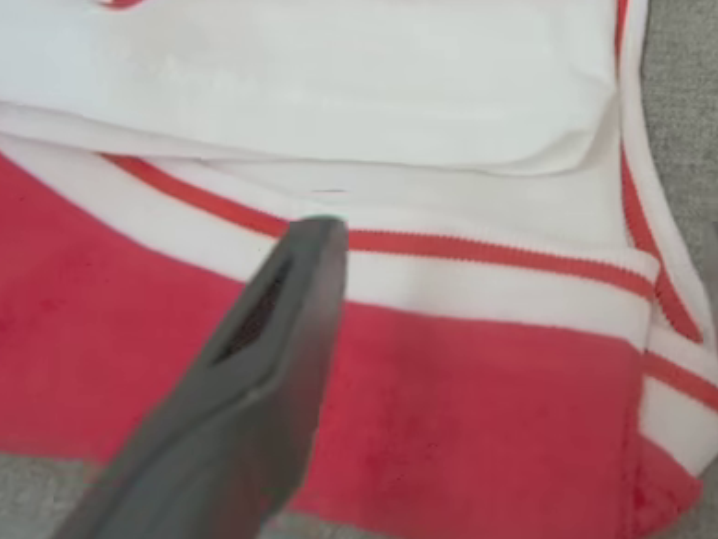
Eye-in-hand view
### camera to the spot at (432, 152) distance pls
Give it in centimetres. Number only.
15.2

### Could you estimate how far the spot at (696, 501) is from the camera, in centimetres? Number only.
12.7

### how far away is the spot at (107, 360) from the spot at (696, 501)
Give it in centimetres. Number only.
9.6

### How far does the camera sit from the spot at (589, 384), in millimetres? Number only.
130

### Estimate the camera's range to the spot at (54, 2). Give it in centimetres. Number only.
17.6

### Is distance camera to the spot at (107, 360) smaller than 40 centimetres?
yes

